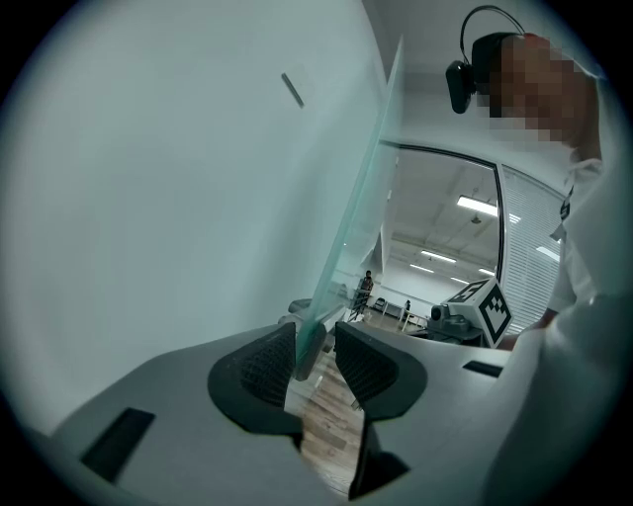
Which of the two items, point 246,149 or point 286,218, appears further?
point 286,218

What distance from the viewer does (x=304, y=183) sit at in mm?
324

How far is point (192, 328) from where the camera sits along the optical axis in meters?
0.191

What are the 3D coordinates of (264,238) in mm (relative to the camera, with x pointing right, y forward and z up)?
(-100, 280, 26)

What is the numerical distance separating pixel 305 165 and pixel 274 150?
0.294 feet

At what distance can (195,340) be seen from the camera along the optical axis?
196 mm

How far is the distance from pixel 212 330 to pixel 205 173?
0.262 m

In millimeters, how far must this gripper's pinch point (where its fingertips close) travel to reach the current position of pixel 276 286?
256

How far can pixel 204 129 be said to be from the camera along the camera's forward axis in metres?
0.134

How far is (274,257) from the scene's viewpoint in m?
0.315

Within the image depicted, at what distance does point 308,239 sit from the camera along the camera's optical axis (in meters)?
0.399

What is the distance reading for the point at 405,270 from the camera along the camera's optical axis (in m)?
5.757

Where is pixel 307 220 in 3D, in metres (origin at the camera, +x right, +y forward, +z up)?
(-0.022, 0.372, 0.079)

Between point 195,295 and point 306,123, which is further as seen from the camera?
point 306,123

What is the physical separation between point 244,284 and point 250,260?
0.048 m

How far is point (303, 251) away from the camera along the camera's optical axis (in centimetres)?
39.5

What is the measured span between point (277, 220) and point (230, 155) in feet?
0.481

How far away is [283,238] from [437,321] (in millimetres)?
311

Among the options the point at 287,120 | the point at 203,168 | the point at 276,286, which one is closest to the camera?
the point at 203,168

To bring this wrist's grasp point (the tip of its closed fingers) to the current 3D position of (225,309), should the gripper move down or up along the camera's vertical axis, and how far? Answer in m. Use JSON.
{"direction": "down", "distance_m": 0.054}

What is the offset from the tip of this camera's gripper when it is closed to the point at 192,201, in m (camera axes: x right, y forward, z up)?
(-0.171, 0.048, 0.121)

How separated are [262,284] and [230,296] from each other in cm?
7.4

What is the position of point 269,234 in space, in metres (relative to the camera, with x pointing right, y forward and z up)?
(-0.092, 0.287, 0.034)

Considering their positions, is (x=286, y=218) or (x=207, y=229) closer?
(x=207, y=229)

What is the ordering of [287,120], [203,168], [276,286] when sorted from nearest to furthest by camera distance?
[203,168]
[287,120]
[276,286]

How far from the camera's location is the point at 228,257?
228 millimetres
